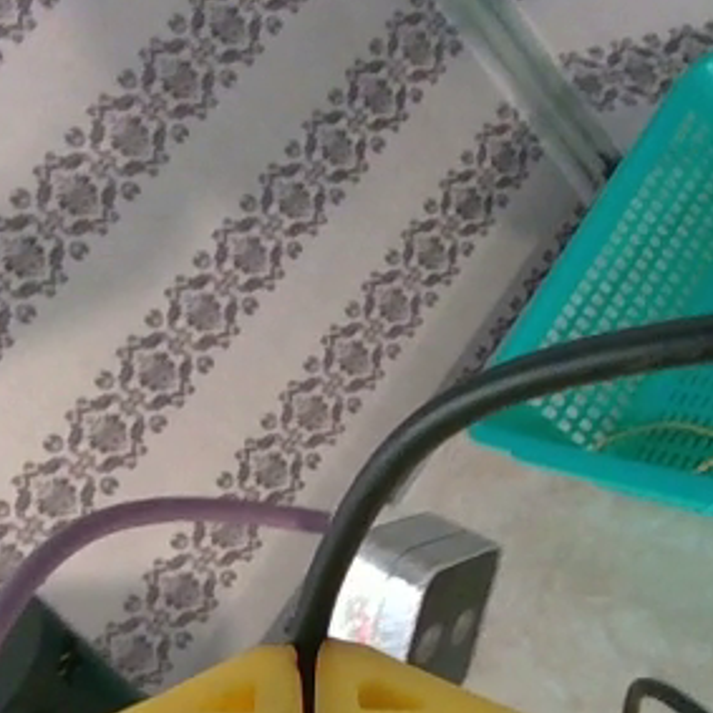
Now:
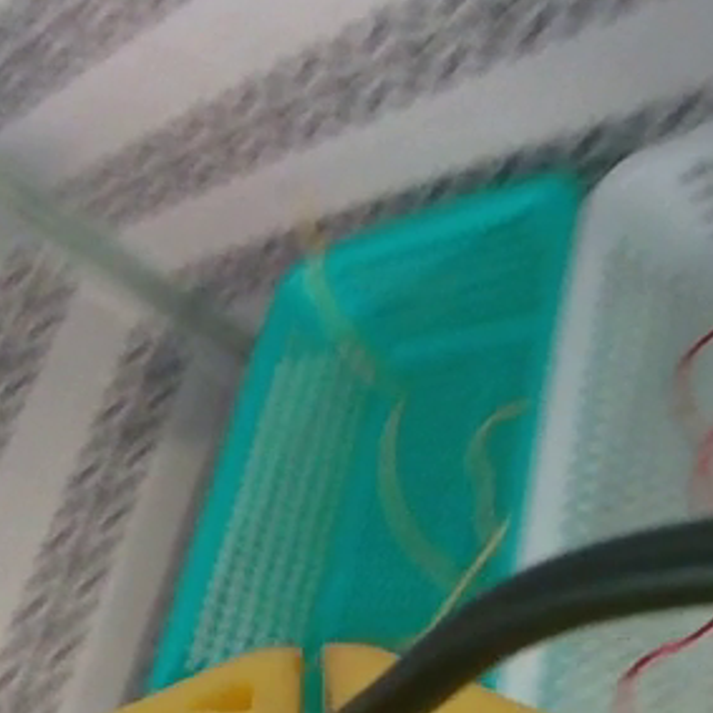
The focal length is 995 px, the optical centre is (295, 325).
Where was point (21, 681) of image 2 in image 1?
[320, 392]
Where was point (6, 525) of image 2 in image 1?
[345, 246]
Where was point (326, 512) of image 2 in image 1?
[678, 301]
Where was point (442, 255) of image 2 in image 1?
out of view
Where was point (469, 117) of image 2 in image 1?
out of view
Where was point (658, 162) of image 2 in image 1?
out of view
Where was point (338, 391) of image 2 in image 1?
out of view
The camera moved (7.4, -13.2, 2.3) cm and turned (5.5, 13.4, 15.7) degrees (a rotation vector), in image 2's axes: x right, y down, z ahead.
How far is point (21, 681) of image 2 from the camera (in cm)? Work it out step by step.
Match in image 1: (320, 392)
Lens distortion: small
With the camera's turn undone = (320, 392) rotated by (-5.5, -13.4, -15.7) degrees = (117, 513)
Shift in y = 513 - 681 = -168 px
Pixels from centre = 513 - 325 = 188 px
Depth = (focal length * move down - pixels from centre * move ahead) / shift = (995 * (-13.2) - 188 * 2.3) / (-168) = (-13134 - 432.4) / (-168) = -13566.4 / (-168) = 80.8 cm
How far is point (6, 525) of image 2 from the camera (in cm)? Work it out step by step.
Match in image 1: (345, 246)
Lens distortion: small
With the camera's turn undone = (345, 246) rotated by (-5.5, -13.4, -15.7) degrees = (103, 362)
Shift in y = 362 - 525 = -163 px
Pixels from centre = 362 - 325 = 37 px
Depth = (focal length * move down - pixels from centre * move ahead) / shift = (995 * (-13.2) - 37 * 2.3) / (-163) = (-13134 - 85.1) / (-163) = -13219.1 / (-163) = 81.1 cm
